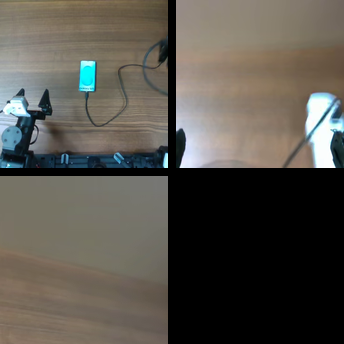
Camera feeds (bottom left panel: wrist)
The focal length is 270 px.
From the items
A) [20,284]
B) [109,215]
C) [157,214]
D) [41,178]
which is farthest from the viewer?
[157,214]

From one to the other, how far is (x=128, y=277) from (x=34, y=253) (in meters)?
0.274

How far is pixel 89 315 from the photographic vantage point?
1.653 feet

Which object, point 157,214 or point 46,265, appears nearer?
point 46,265

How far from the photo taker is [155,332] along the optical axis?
55.3cm

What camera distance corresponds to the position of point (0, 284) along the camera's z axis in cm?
46.8

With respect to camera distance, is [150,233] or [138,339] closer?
[138,339]

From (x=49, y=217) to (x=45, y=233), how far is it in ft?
0.124

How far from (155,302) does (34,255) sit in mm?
309

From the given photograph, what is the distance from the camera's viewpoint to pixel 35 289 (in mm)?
502

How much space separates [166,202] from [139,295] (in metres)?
0.228

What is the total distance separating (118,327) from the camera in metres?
0.513

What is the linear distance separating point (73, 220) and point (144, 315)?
260mm

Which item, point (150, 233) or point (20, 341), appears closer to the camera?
point (20, 341)

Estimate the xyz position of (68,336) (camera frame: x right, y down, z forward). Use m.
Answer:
(-0.024, 0.119, 0.419)

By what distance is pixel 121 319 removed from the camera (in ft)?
1.780

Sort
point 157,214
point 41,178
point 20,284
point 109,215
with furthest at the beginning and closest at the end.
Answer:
1. point 157,214
2. point 109,215
3. point 41,178
4. point 20,284

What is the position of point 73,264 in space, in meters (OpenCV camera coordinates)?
(-0.029, 0.011, 0.700)

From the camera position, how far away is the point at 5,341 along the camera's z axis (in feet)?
1.125

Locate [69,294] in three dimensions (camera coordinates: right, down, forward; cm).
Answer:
(-2.9, 6.8, 54.8)

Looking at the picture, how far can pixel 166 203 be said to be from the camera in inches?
27.90

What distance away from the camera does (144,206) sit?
2.272 feet

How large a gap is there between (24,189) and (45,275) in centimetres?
18.8
